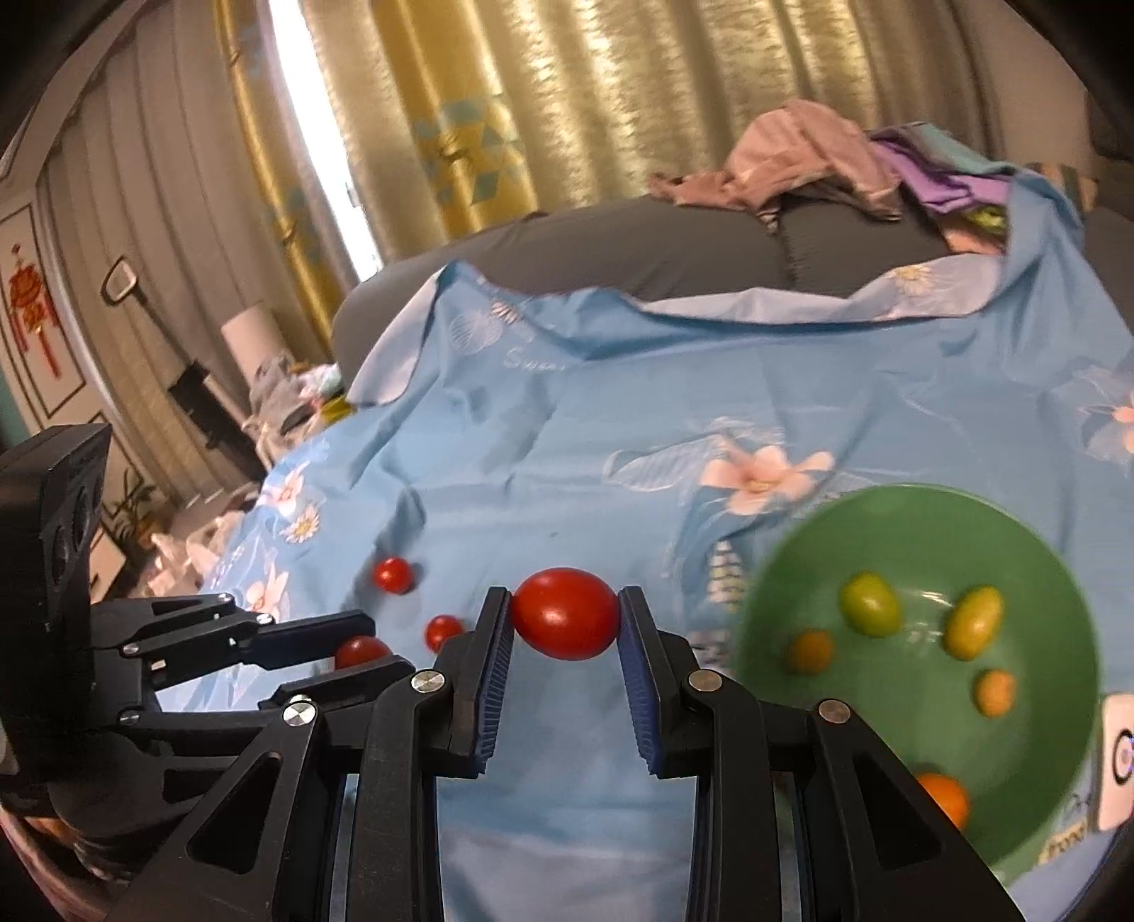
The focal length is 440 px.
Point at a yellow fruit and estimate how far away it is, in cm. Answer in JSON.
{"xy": [872, 609], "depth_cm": 19.4}
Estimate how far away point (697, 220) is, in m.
0.51
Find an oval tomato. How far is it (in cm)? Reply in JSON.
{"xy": [565, 613], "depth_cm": 10.6}
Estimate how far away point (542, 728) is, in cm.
22.6
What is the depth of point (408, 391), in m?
0.60
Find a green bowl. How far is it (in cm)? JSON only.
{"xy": [935, 542], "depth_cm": 18.4}
